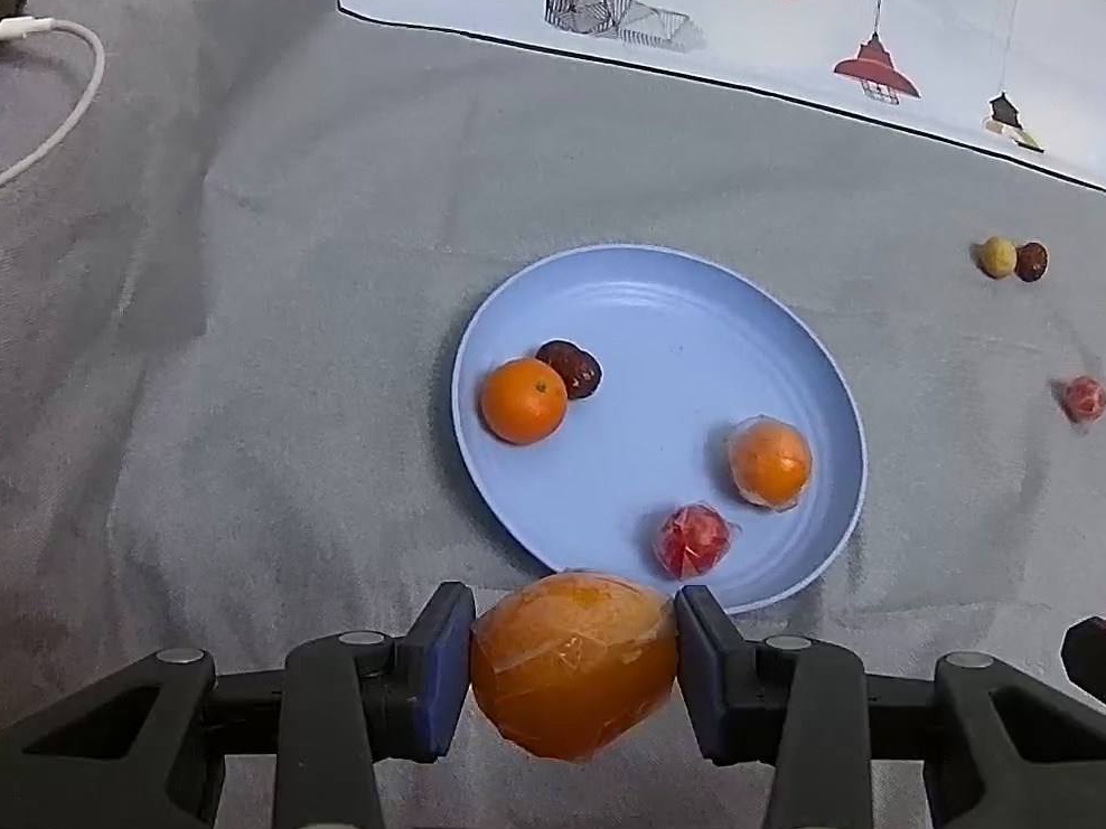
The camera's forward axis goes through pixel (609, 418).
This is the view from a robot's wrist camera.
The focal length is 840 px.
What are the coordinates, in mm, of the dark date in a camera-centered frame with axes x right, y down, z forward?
[-3, -15, 385]

